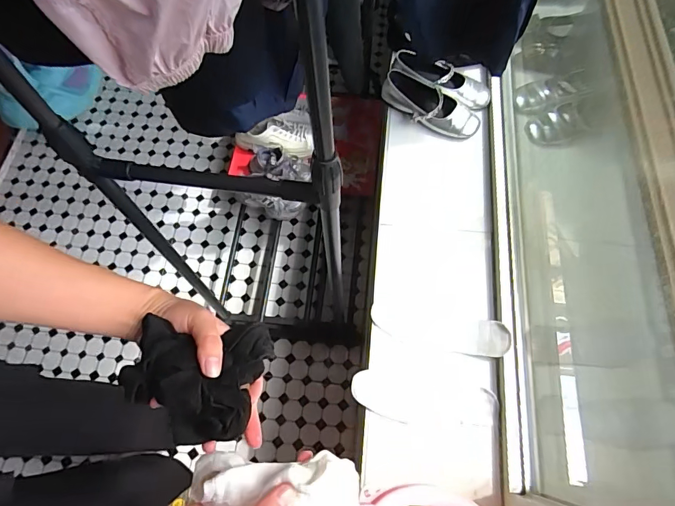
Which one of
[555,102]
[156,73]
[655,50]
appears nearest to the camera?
[156,73]

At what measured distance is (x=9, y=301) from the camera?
0.325 m

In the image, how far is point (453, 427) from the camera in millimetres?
709

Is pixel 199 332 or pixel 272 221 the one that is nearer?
pixel 199 332

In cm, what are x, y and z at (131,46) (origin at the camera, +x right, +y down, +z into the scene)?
(-14.6, -14.6, 29.8)

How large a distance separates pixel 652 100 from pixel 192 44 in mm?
1263

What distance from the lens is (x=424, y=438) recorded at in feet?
2.311

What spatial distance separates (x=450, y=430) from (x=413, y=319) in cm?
19.5

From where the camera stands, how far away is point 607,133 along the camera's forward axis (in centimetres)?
89.1

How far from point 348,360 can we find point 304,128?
0.664m

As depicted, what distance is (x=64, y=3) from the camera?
0.852 ft

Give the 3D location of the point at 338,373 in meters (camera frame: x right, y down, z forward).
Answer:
(0.003, 0.315, 1.100)

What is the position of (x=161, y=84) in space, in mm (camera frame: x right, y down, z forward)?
(-145, -139, 346)

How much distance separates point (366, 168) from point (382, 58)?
60.9cm

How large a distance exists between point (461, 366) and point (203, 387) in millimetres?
534

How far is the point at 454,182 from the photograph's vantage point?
2.965ft

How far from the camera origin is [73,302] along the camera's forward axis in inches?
13.66

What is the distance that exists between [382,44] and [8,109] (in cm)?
122.2

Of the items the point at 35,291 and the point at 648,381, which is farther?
the point at 648,381

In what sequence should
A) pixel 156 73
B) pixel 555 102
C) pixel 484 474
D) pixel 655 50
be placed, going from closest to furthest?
pixel 156 73 < pixel 484 474 < pixel 555 102 < pixel 655 50

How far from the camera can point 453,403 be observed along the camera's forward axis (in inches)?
28.49

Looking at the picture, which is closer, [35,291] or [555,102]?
[35,291]

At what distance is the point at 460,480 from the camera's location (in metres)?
0.673
